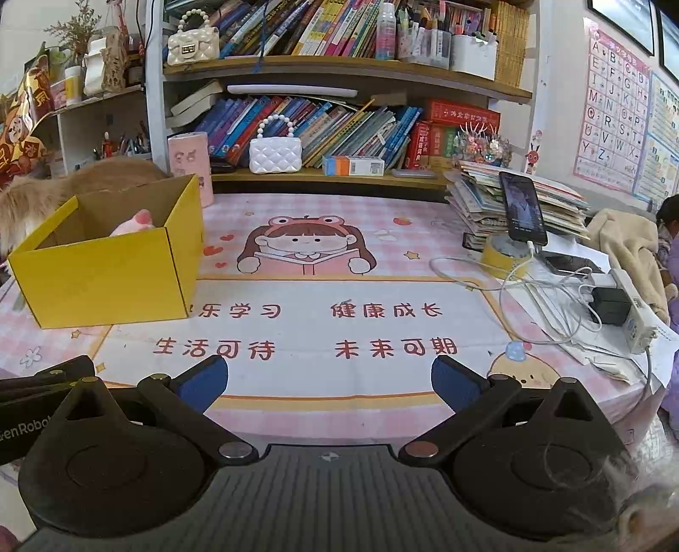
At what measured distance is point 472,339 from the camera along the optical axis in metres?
0.34

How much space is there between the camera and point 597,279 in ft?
1.29

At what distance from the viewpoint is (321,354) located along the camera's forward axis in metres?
0.32

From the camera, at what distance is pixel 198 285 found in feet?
1.33

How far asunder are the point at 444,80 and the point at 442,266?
0.54 meters

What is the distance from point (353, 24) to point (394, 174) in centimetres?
40.3

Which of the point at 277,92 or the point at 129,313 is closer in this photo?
the point at 129,313

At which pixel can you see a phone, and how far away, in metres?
[522, 208], 0.469 metres

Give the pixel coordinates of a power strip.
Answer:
(632, 310)

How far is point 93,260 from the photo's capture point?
0.27 metres

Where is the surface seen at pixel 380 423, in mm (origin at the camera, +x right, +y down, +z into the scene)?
(45, 122, 253)

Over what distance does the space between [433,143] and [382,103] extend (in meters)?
0.18

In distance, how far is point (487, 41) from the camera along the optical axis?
502 mm

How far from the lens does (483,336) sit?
345mm

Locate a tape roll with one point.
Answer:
(505,252)

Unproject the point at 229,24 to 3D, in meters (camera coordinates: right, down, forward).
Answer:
(-0.237, -0.621, 0.549)

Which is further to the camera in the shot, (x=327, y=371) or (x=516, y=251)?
(x=516, y=251)

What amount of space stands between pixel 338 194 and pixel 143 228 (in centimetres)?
49.7

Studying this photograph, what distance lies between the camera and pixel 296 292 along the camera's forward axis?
0.40 metres

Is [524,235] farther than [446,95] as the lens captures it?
No
